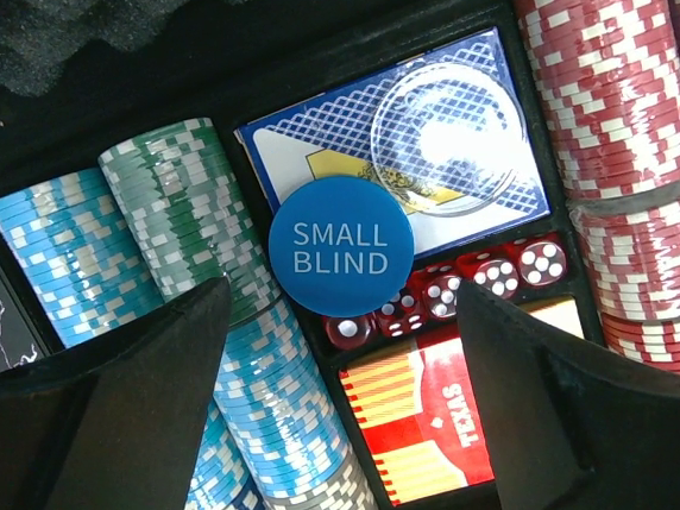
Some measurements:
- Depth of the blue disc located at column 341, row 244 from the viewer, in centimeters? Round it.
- It's about 16 cm away.
